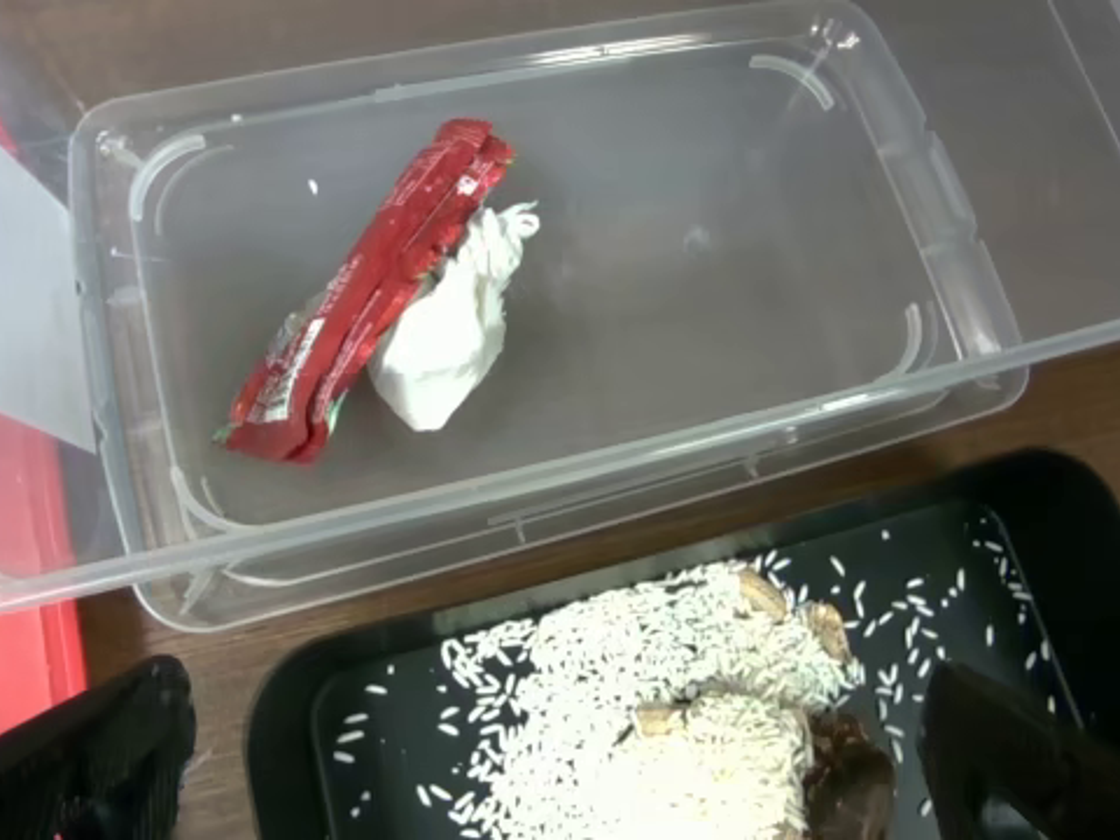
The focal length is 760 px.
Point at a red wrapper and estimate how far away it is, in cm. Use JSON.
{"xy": [285, 409], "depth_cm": 20.7}
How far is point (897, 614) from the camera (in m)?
0.255
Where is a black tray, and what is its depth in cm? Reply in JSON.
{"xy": [1016, 516], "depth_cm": 26.3}
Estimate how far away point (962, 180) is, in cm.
28.3
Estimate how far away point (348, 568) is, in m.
0.236
